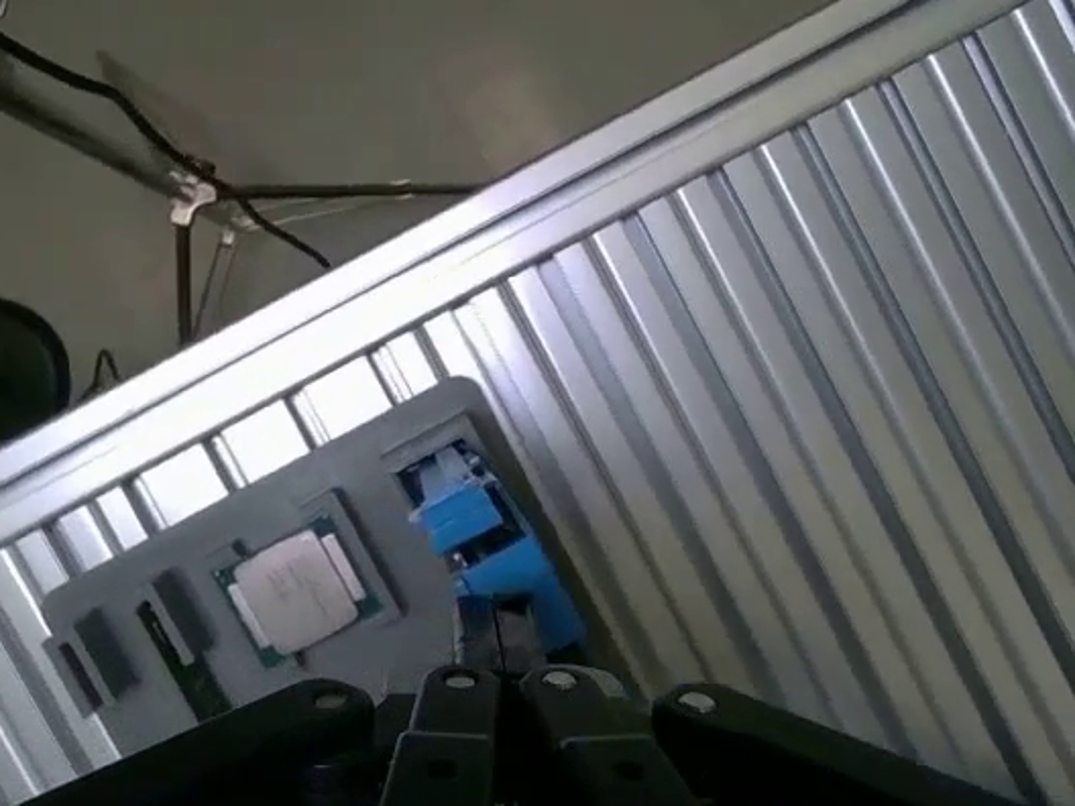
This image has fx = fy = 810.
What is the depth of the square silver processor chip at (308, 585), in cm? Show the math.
True size ~ 4.7 cm
Opposite edges: (245, 617), (349, 566)
Size in pixels = sqrt((349 - 245)**2 + (617 - 566)**2) = 116 px
Distance from the camera = focal length * true size / size in pixels = 810 * 4.7 / 116 = 32.8 cm
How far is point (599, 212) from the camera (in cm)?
33.5
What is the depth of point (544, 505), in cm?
33.5
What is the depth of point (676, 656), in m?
0.338
